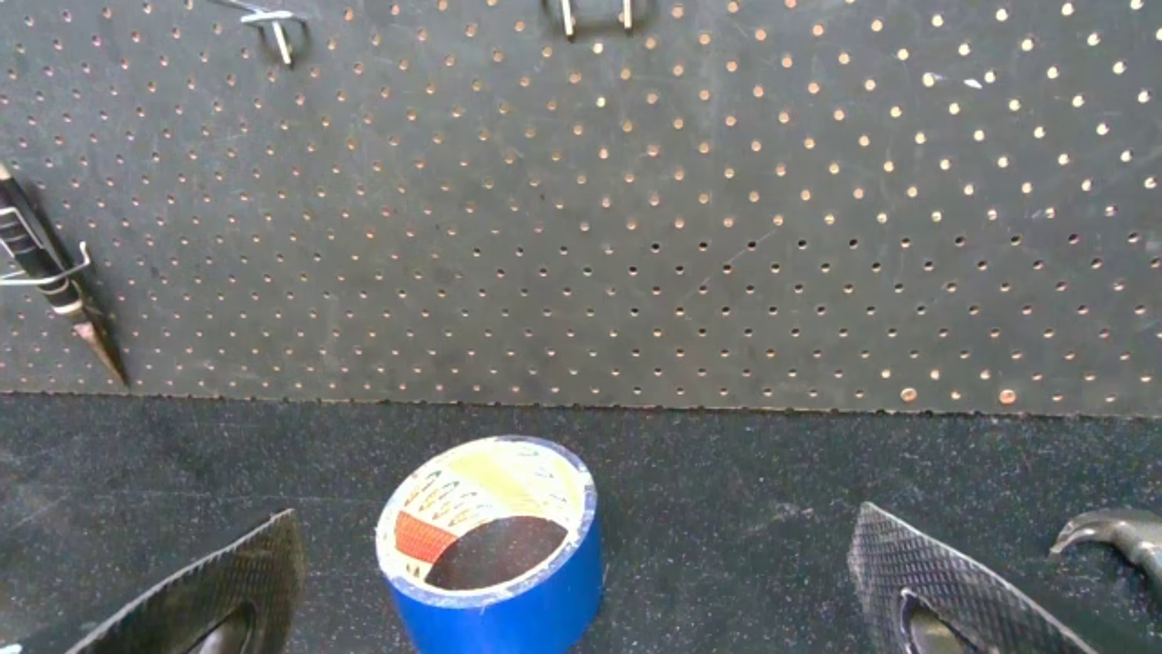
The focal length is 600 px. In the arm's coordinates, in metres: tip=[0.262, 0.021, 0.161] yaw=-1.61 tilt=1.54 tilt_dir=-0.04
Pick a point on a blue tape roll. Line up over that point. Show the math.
Blue tape roll: pixel (531, 614)
Where the gripper would land: below the image
Gap right in the image ≈ -0.029 m
Gap up in the image ≈ 0.064 m
Image right, in the arm's axes = (cos(yaw), sin(yaw)) = (cos(-1.61), sin(-1.61)) = (-0.039, -0.999)
Image up, in the arm's axes = (-sin(yaw), cos(yaw)) = (0.999, -0.039)
Move = gap right · image right + gap up · image up = -0.029 · (-0.039, -0.999) + 0.064 · (0.999, -0.039) = (0.065, 0.026) m
Goal = tip + move = (0.262, 0.021) + (0.065, 0.026) = (0.327, 0.047) m
Length of the move = √(0.065² + 0.026²) = 0.070 m
Lined up to begin with (within 0.02 m)? 0.070 ≥ 0.02, so no
